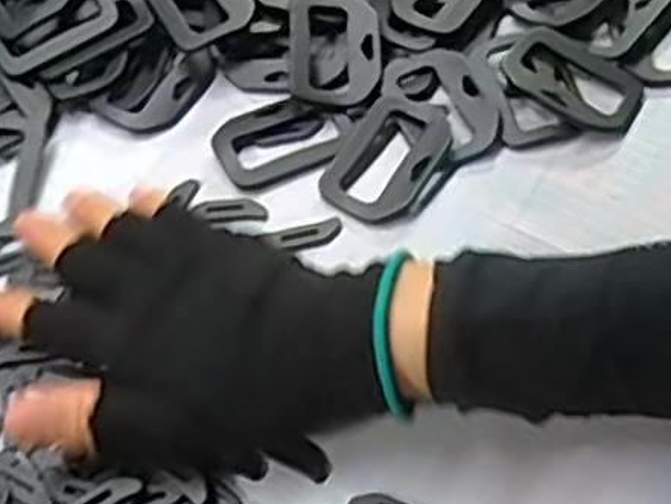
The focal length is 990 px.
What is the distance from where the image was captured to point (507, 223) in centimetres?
40.9

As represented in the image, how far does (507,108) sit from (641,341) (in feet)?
0.525

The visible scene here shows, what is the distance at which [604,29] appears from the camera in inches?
18.26

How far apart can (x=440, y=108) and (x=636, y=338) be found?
0.168m

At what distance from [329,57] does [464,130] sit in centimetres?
7.6

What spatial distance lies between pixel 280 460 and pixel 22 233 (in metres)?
0.151

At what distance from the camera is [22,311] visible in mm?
380

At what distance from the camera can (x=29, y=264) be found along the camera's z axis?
41.4 centimetres

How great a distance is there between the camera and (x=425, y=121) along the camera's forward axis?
0.433 m

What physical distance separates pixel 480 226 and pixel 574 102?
0.245 feet

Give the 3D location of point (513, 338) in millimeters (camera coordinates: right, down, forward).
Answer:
(56, 27, 310)

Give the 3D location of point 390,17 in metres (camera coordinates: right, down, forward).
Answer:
(0.026, -0.111, 0.468)

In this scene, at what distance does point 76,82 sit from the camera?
46.9cm

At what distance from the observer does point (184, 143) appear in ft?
1.473

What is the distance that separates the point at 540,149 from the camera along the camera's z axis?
0.426 meters

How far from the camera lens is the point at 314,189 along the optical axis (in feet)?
1.395

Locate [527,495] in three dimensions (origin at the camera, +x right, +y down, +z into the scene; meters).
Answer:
(0.066, 0.084, 0.339)

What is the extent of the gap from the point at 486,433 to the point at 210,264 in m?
0.118
